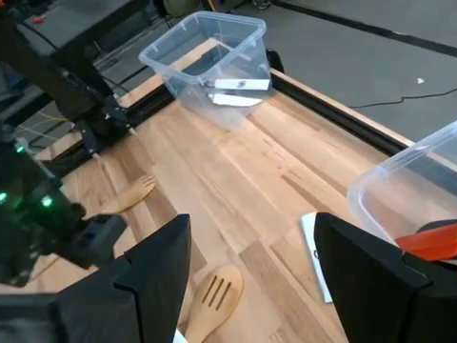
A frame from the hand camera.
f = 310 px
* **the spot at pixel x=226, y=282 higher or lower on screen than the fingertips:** lower
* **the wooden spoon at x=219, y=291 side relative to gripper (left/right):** left
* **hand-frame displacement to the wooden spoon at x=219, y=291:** 2.4 cm to the left, then 24.9 cm down, then 24.5 cm forward
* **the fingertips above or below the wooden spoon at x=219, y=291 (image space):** above
